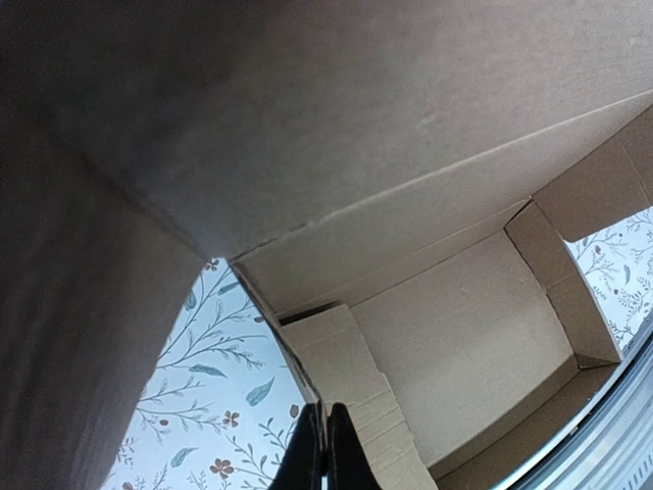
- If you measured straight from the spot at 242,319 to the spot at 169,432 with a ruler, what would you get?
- The direct distance between the spot at 242,319 and the spot at 169,432 works out to 12 centimeters.
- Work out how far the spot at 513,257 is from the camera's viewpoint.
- Seen from the camera, the spot at 513,257 lies at a depth of 32 centimeters.
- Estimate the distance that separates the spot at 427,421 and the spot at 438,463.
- Taking depth into account, the spot at 427,421 and the spot at 438,463 are 4 centimeters apart.
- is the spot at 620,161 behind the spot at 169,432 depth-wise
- no
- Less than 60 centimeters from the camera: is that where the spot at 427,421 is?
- yes
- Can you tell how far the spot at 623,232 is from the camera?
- The range from the camera to the spot at 623,232 is 35 centimeters.
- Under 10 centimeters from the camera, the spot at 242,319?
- no
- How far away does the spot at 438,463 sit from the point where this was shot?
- The distance between the lens and the spot at 438,463 is 25 centimeters.
